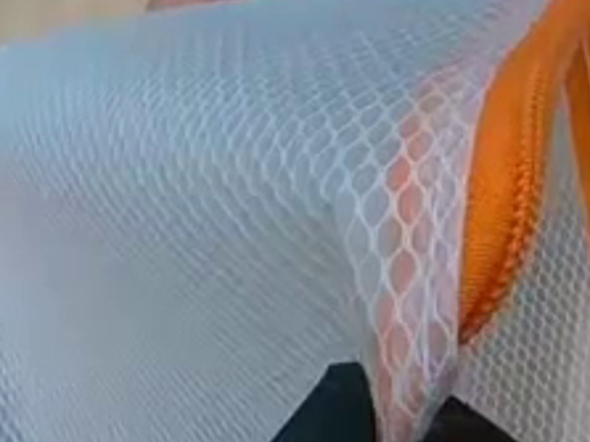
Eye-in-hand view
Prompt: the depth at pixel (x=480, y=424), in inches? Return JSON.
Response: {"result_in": 3.3}

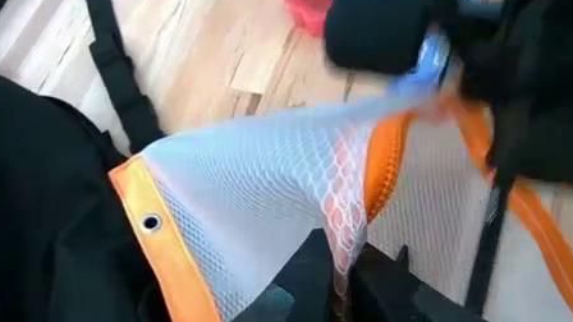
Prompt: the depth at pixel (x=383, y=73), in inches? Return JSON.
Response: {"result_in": 6.5}

